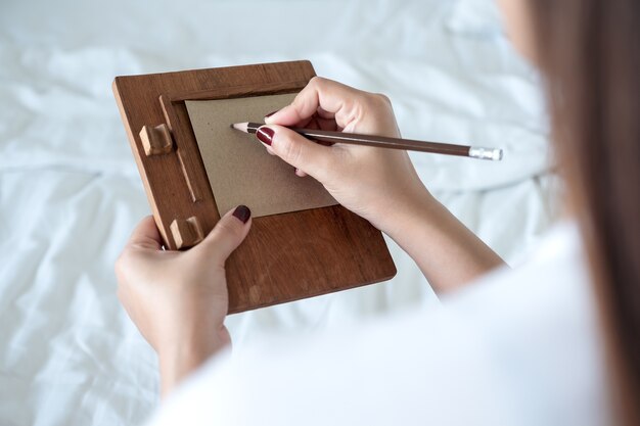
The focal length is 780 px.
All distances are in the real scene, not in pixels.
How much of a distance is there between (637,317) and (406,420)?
122mm

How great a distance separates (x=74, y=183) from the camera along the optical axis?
42.6 inches

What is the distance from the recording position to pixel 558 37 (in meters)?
0.33

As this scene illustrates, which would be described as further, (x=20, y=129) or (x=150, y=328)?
(x=20, y=129)

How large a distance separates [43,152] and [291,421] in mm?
810

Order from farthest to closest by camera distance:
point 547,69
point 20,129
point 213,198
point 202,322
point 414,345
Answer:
1. point 20,129
2. point 213,198
3. point 202,322
4. point 414,345
5. point 547,69

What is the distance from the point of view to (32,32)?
1.39 metres

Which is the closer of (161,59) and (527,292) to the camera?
(527,292)

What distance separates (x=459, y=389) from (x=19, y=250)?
75 cm

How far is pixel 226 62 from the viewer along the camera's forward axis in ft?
4.19

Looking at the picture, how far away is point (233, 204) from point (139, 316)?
13 centimetres

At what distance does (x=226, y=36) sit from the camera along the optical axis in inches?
56.4

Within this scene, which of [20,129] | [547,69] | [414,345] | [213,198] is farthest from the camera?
[20,129]

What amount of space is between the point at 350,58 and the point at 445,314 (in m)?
0.96

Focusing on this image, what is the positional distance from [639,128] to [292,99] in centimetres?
51

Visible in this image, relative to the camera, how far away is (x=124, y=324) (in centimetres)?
94

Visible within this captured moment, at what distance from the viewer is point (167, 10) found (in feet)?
4.83

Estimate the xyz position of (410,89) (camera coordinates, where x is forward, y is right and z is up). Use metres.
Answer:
(1.28, 0.15, 0.20)

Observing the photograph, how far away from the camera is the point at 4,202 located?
105 cm

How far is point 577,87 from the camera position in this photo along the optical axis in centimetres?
33

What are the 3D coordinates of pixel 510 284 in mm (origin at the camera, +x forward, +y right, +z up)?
(400, 98, -37)

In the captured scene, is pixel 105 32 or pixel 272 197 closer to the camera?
pixel 272 197

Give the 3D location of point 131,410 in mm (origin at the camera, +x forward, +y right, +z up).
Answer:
(860, -208, -218)
